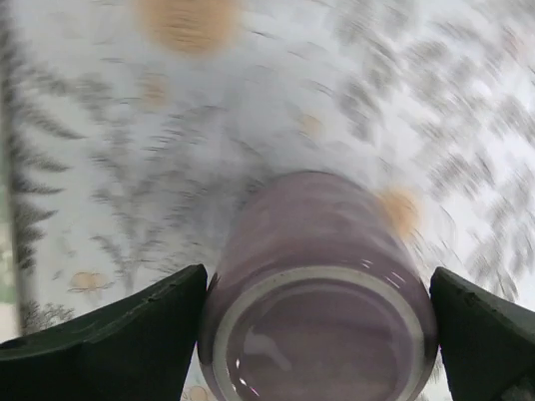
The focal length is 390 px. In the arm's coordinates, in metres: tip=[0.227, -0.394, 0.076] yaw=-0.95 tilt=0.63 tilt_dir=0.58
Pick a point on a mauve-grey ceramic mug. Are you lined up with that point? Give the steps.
Mauve-grey ceramic mug: at (319, 364)
Where the gripper would land if lowered vertically: (315, 274)
Gap right in the image ≈ 0.000 m
Gap up in the image ≈ -0.015 m
Image right, in the arm's axes = (cos(yaw), sin(yaw)) = (cos(-0.95), sin(-0.95)) = (0.582, -0.813)
Image up, in the arm's axes = (-sin(yaw), cos(yaw)) = (0.813, 0.582)
Move = gap right * image right + gap up * image up = 0.000 * (0.582, -0.813) + (-0.015) * (0.813, 0.582) = (-0.012, -0.009) m
Goal = tip + move = (0.227, -0.394) + (-0.012, -0.009) = (0.215, -0.403) m
Distance to move = sqrt((-0.012)^2 + (-0.009)^2) = 0.015 m
Lined up (within 0.02 m)? 0.015 < 0.02, so yes
